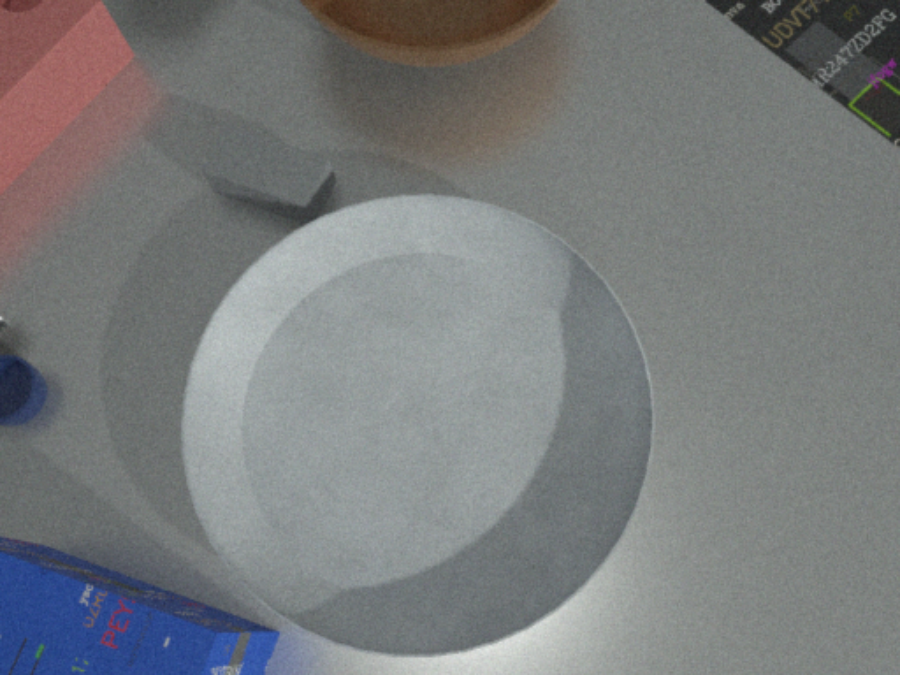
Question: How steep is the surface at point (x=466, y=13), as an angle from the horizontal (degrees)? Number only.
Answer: 0

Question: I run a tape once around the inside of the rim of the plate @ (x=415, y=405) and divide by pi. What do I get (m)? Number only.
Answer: 0.20

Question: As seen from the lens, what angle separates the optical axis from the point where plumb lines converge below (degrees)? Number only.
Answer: 19

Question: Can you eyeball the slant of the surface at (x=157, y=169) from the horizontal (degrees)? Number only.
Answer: 0

